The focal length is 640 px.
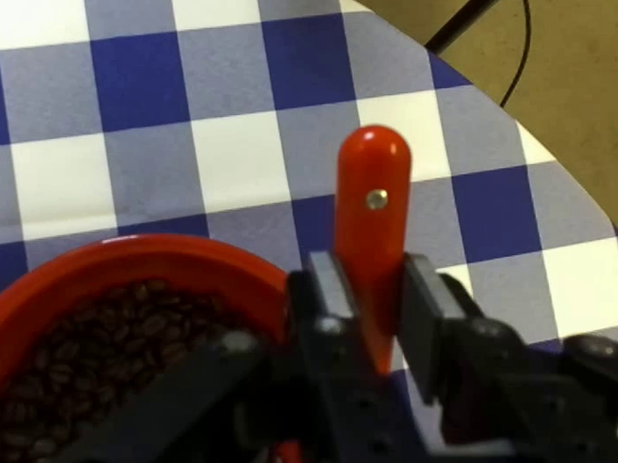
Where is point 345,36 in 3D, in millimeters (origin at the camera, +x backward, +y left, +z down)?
(-319, -18, -96)

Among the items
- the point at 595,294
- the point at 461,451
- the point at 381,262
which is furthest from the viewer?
the point at 595,294

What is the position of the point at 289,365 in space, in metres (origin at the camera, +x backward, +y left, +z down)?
(-0.123, 0.004, 0.025)

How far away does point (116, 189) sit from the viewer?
28.6 centimetres

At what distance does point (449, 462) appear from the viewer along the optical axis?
3.70 inches

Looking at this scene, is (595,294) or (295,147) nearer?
(295,147)

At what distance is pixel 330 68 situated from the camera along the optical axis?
31.5 centimetres

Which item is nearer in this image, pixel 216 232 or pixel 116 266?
pixel 116 266

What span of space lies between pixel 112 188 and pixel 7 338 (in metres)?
0.082

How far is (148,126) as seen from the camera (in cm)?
29.1

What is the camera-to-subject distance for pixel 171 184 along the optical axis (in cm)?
29.2

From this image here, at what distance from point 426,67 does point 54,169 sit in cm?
18.7

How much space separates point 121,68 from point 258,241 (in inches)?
4.01

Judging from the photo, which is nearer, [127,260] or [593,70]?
[127,260]

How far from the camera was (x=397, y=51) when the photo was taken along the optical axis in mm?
325

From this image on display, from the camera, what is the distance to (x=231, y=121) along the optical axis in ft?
0.988

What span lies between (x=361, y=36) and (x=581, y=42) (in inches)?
42.70

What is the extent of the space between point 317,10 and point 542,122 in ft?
3.314

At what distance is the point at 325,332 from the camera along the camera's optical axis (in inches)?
5.00

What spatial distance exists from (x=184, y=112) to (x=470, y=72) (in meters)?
0.994

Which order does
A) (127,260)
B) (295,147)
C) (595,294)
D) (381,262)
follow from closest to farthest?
(381,262) → (127,260) → (295,147) → (595,294)

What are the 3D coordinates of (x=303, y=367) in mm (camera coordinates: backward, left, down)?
(-118, 1, 25)

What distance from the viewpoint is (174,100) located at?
295 millimetres
